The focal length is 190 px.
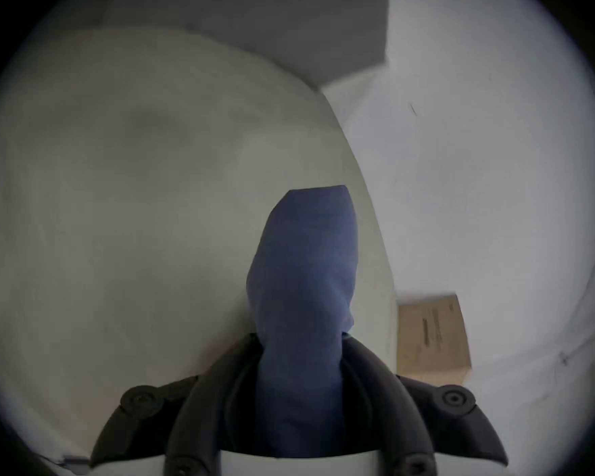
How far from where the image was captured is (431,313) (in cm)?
98.8

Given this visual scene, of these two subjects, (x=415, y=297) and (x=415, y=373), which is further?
(x=415, y=297)

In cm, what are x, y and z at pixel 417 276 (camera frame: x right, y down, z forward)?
(83.6, 26.2, 115.2)

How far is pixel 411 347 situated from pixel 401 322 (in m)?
0.20

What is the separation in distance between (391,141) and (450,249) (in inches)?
29.72

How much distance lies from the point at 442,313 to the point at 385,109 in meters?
1.23

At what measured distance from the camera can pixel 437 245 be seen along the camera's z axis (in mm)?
989

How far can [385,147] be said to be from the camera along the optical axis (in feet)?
2.79

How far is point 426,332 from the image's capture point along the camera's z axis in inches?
35.28

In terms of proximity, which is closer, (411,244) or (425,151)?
(425,151)

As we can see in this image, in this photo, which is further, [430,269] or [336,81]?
[430,269]

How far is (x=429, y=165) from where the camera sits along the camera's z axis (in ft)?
2.62

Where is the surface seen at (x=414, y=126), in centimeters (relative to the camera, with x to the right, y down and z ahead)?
(57.3, -55.7, 73.0)

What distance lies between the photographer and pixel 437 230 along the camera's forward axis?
37.40 inches

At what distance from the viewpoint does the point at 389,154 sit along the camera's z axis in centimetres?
86.1

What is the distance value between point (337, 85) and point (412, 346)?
1.48 m

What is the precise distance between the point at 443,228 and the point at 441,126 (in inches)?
22.70

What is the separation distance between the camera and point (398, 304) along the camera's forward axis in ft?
3.91

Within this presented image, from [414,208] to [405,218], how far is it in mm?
80

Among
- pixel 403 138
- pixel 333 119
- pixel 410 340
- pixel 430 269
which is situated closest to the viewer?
pixel 333 119

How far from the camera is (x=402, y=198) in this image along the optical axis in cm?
95.1

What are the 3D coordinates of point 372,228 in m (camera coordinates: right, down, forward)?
(0.314, -0.044, 0.773)

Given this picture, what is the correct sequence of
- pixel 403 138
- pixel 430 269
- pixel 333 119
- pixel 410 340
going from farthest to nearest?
pixel 430 269
pixel 410 340
pixel 403 138
pixel 333 119
